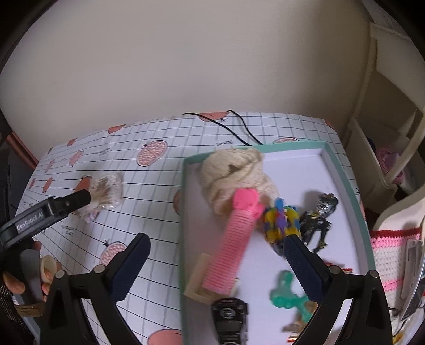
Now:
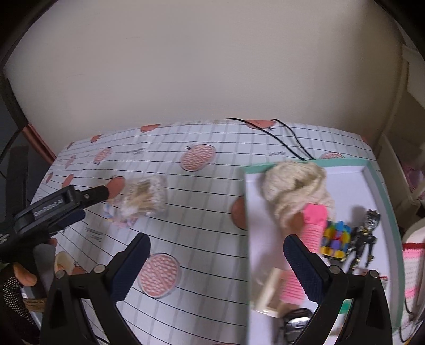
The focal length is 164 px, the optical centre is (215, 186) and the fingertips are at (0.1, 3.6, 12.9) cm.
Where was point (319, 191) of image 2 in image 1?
[251, 176]
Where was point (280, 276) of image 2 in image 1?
[207, 263]
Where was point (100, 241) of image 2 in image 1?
[72, 236]
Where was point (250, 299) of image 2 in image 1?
[183, 284]
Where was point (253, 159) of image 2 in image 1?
[200, 150]
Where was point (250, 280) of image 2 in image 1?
[183, 266]
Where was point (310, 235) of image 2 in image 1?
[236, 221]
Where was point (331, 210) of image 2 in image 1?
[272, 195]
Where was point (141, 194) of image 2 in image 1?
[100, 190]
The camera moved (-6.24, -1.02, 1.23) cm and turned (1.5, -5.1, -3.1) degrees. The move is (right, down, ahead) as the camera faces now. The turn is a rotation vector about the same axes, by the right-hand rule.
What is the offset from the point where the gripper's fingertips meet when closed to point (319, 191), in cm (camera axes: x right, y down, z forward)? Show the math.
In image 1: (251, 176)
Lens distortion: too large to triangulate
Depth ≈ 15.6 cm
Right of the camera ≈ 11.6 cm
Down from the camera ≈ 0.6 cm
Offset = (right, down, depth) − fingertips = (11.6, 0.6, 15.6) − (0.1, 3.6, 12.9) = (11.5, -3.0, 2.7) cm
Would closing now pinch that exact spot? no
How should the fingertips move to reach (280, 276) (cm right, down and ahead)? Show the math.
In image 1: (207, 263)
Lens distortion: too large to triangulate
Depth ≈ 13.5 cm
Right of the camera ≈ 6.5 cm
Down from the camera ≈ 9.0 cm
Offset = (right, down, depth) − fingertips = (6.5, 9.0, 13.5) − (0.1, 3.6, 12.9) = (6.4, 5.4, 0.6) cm
Would closing now pinch that exact spot? no
